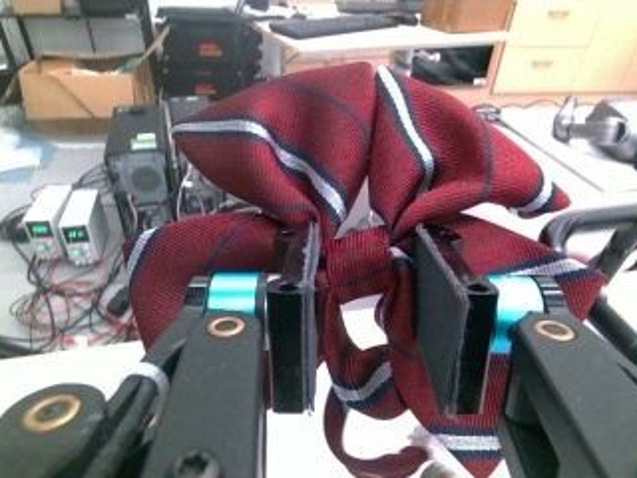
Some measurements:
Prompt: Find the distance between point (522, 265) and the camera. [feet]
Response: about 0.3 ft

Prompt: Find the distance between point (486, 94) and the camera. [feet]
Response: about 8.7 ft

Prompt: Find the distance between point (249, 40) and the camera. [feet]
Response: about 7.8 ft

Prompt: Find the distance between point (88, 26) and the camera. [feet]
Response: about 8.0 ft

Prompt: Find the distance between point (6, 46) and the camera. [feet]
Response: about 7.5 ft

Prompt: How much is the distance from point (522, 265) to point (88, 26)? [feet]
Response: about 9.7 ft

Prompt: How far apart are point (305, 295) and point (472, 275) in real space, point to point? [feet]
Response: about 0.1 ft

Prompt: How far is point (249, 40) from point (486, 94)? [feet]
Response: about 4.8 ft

